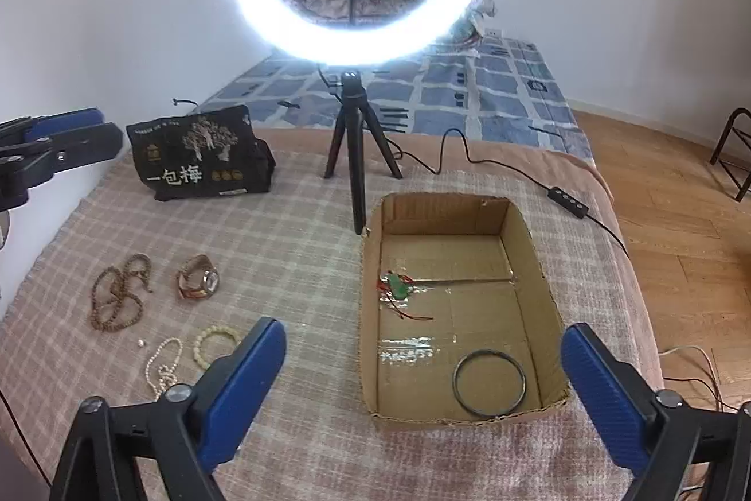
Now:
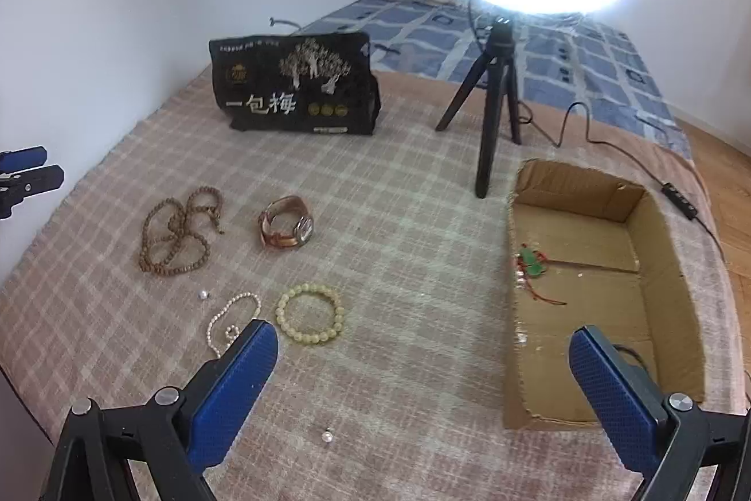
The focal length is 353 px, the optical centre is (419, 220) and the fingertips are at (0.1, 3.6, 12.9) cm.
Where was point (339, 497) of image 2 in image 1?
[250, 495]
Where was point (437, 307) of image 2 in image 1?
[316, 334]
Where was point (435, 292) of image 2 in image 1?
[314, 321]
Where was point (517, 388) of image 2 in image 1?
[379, 397]
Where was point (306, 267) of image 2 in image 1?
[214, 312]
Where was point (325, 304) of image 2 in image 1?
[229, 341]
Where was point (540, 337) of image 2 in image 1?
[407, 351]
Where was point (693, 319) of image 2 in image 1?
[556, 317]
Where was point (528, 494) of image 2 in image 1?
[406, 489]
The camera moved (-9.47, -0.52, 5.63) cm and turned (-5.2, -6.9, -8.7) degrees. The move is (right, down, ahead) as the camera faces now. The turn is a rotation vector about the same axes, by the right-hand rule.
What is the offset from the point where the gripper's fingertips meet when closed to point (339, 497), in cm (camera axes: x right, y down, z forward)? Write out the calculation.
Match in image 1: (250, 495)
Lens distortion: too large to triangulate
Estimated depth ≈ 19.3 cm
Right of the camera ≈ -5.9 cm
Down from the camera ≈ 20.2 cm
From the fingertips = (right, down, depth) − fingertips = (-5.9, 20.2, 19.3) − (0.1, 3.6, 12.9) = (-6.0, 16.6, 6.4) cm
Would closing now pinch that exact spot? no
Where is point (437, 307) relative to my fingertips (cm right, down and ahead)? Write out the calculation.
Match in image 1: (316, 334)
Lens distortion: too large to triangulate
Estimated depth ≈ 30.5 cm
Right of the camera ≈ 1.6 cm
Down from the camera ≈ 7.7 cm
From the fingertips = (right, down, depth) − fingertips = (1.6, 7.7, 30.5) − (0.1, 3.6, 12.9) = (1.5, 4.1, 17.6) cm
Would closing now pinch that exact spot? no
